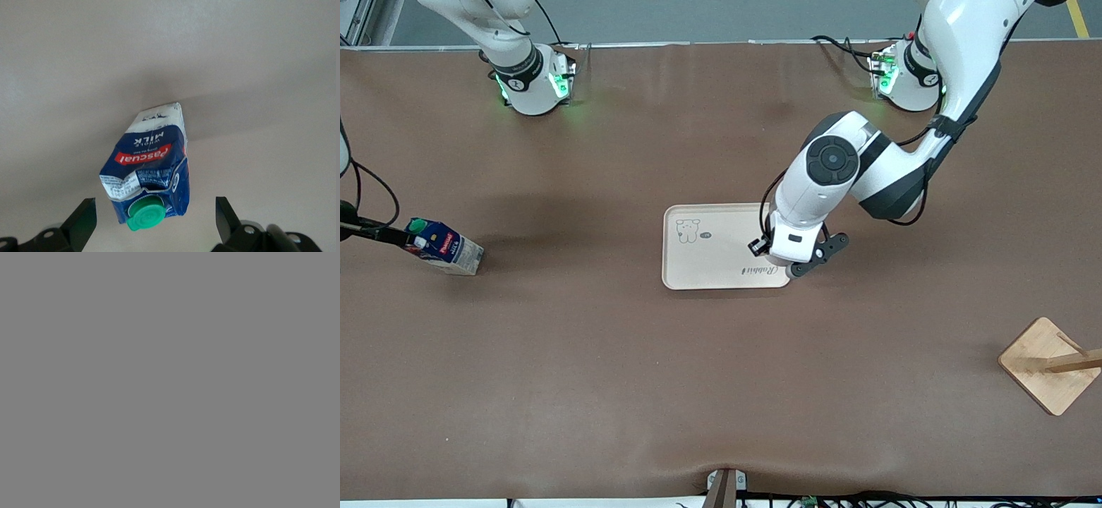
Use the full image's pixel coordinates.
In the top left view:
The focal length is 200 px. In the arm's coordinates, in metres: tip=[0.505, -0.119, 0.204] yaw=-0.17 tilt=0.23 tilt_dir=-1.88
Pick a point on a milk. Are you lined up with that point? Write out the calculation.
Milk: at (149, 165)
Where the gripper would land: (156, 192)
Offset right in the picture: about -0.005 m
Offset up in the picture: about 0.023 m
Picture right, in the arm's axes = (cos(yaw), sin(yaw)) = (cos(-0.17), sin(-0.17)) = (0.986, -0.169)
Picture up, in the arm's axes = (-sin(yaw), cos(yaw)) = (0.169, 0.986)
Move = offset right * picture right + offset up * picture up = -0.005 * (0.986, -0.169) + 0.023 * (0.169, 0.986) = (-0.001, 0.024) m
Goal = tip + move = (0.505, -0.119) + (-0.001, 0.024) = (0.504, -0.095) m
Distance to move = sqrt((-0.001)^2 + 0.024^2) = 0.024 m
Lined up (within 0.02 m)? 0.024 >= 0.02, so no
